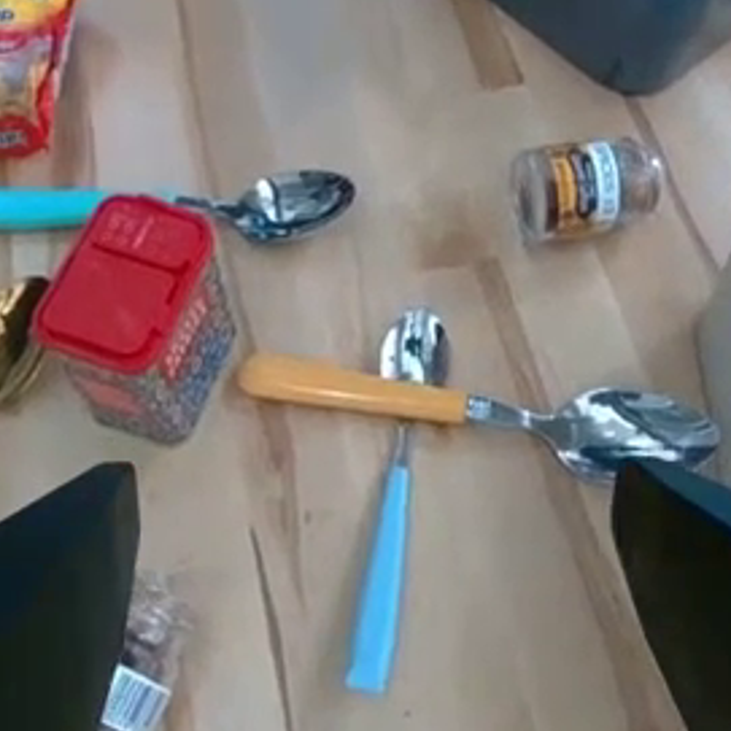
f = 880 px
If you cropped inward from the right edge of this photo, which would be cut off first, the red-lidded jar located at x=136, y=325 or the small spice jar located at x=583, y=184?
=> the small spice jar
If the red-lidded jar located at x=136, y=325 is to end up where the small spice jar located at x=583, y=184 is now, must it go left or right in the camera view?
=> right
